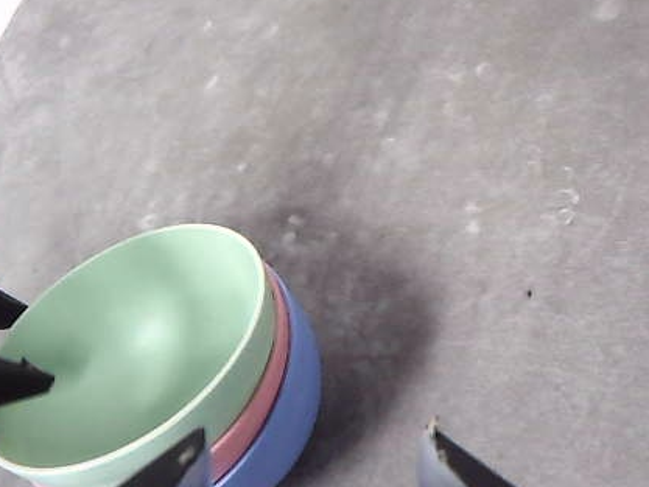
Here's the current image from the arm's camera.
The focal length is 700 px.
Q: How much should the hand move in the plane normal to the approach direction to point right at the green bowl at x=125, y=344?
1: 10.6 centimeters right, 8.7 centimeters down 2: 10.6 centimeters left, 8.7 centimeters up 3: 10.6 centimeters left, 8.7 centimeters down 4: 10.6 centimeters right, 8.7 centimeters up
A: 3
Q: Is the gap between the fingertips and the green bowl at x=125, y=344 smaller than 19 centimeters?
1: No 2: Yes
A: 1
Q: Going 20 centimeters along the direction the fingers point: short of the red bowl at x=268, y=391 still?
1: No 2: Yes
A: 1
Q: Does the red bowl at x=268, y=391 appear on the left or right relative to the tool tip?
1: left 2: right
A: 1
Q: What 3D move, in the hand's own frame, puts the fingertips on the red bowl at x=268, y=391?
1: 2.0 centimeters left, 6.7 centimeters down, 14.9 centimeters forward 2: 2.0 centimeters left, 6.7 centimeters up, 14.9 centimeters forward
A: 1
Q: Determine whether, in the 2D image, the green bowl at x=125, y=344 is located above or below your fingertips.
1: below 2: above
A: 2
